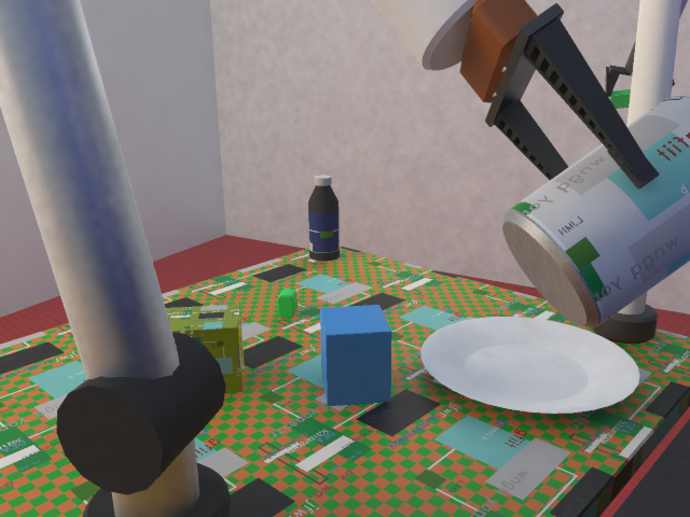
**How much distance separates the camera from the plate at (529, 364)?**
78.0 cm

**How much distance separates the camera from point (647, 105)?**
79.4 cm

**How much distance separates the camera from the bottle at (323, 221)?**
115.0 cm

**How much distance separates the camera from the box at (356, 354)?**
68.7 cm

**How much distance separates the camera from the charger at (287, 303)?**
92.0 cm

**How much distance separates the camera from point (357, 414)?**
68.7 cm

**how far apart the charger at (287, 303) and the box at (356, 354)**
25.4 cm

